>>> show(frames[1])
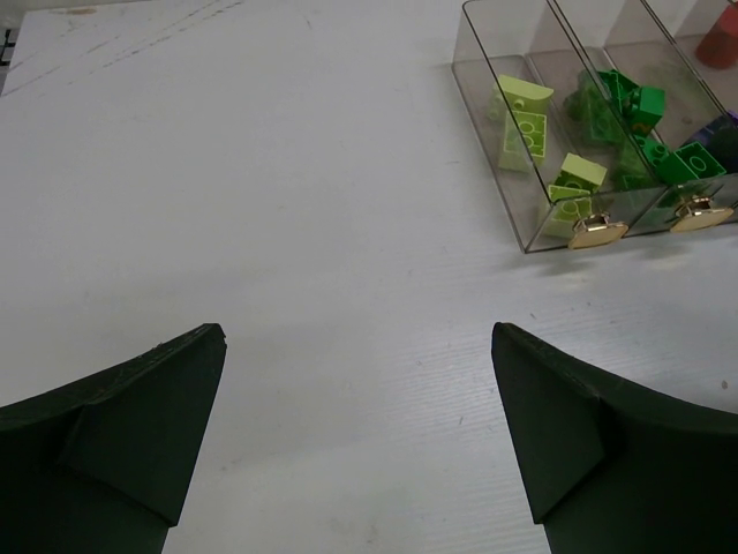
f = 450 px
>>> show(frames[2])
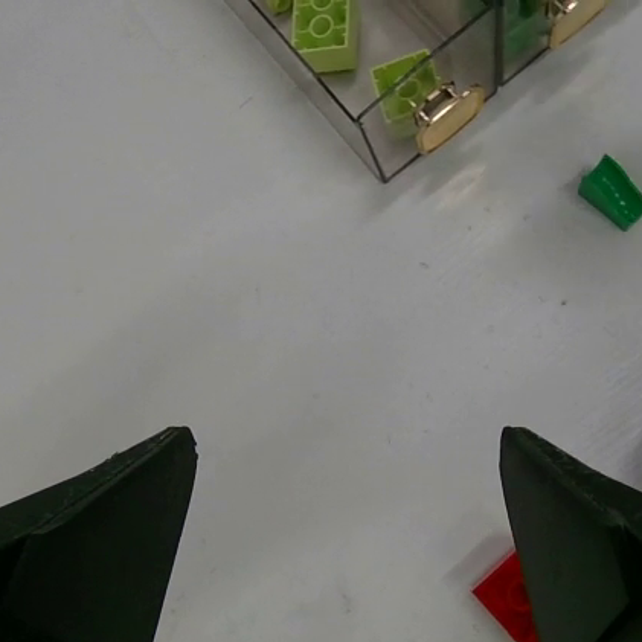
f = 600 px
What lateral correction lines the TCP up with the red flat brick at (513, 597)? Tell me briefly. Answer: Approximately 7.1 centimeters to the right.
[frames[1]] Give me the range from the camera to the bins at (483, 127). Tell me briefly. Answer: The bins at (483, 127) sits about 38.9 centimeters away.
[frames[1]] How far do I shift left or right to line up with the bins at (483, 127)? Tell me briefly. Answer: Approximately 10.3 centimeters to the right.
